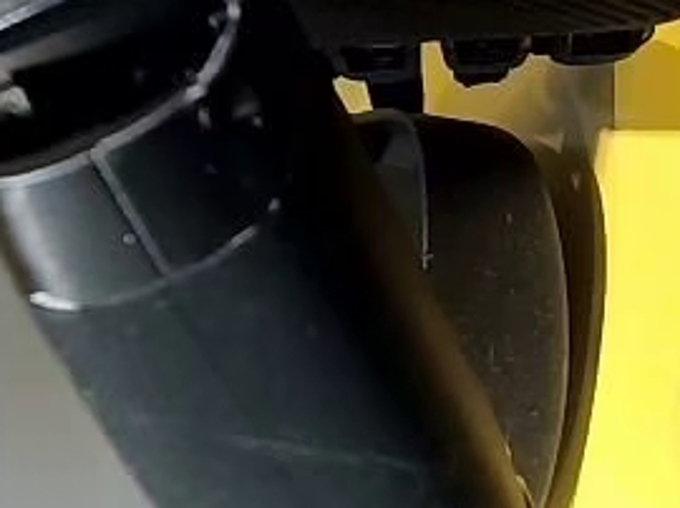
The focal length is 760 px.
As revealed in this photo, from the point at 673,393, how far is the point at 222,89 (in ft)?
0.384

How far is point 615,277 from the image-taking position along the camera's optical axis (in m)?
0.154

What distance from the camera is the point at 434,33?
0.075m

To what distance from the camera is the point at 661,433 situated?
0.137 metres

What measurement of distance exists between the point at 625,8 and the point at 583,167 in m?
0.103

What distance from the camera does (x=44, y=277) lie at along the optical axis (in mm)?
48

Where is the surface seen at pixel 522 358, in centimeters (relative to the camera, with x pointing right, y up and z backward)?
(3.7, -2.1, -14.9)

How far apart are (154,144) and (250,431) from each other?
0.020 meters

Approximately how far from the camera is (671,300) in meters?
0.137

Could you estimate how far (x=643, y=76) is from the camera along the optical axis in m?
0.149

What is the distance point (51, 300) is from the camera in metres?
0.049

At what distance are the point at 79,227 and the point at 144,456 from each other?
0.017 m

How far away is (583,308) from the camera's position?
0.534 ft

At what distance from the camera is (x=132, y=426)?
53 mm

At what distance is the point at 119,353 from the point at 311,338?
0.012 m

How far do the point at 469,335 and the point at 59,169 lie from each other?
0.113 m

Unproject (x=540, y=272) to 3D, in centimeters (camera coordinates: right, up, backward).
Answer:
(4.1, -0.4, -15.3)

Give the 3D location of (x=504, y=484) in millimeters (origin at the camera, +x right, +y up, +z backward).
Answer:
(13, -19, -61)
